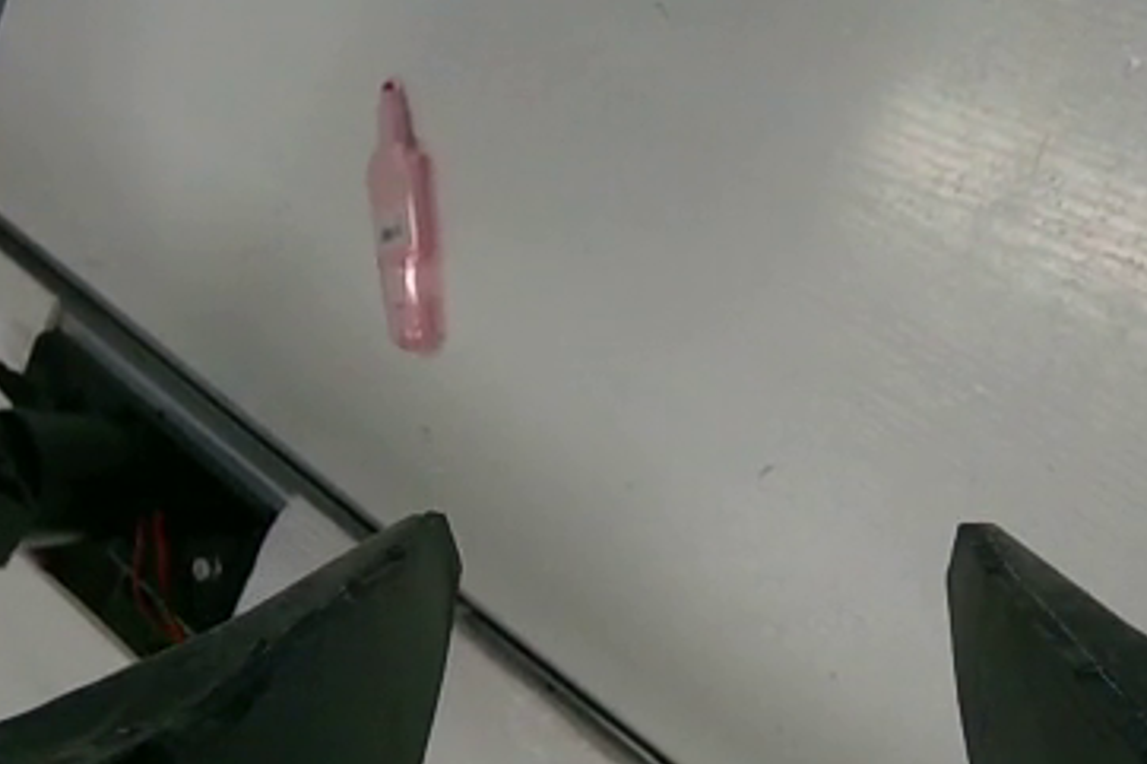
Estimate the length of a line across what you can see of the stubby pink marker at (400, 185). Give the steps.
Physical size: about 11.7 cm
Edges: (391, 80), (416, 348)
Size in the image = sqrt((416 - 391)^2 + (348 - 80)^2) = 269 px
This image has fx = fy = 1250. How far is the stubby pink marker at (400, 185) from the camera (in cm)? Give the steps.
Distance = focal length * physical size / size in the image = 1250 * 11.7 / 269 = 54.4 cm
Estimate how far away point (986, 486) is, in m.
0.393
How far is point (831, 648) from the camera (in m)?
0.417
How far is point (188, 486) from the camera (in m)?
0.573
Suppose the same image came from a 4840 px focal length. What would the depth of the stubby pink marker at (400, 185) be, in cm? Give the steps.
Distance = focal length * physical size / size in the image = 4840 * 11.7 / 269 = 210.5 cm
